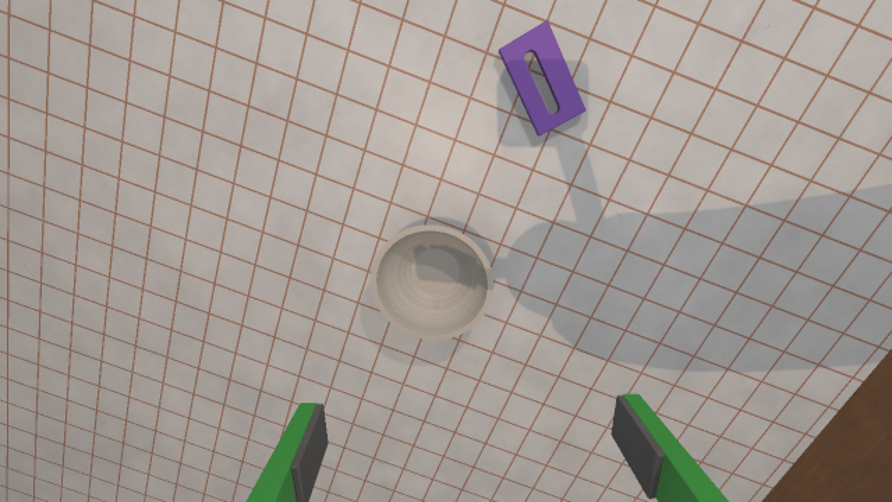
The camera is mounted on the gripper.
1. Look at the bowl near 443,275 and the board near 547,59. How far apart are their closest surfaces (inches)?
About 3.6 inches.
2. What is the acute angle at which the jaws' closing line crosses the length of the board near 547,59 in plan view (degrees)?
About 62 deg.
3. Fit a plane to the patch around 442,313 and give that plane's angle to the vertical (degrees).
About 42 deg.
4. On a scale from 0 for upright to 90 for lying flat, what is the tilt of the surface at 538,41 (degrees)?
About 90 deg.
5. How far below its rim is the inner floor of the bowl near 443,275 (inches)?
About 1.2 inches.
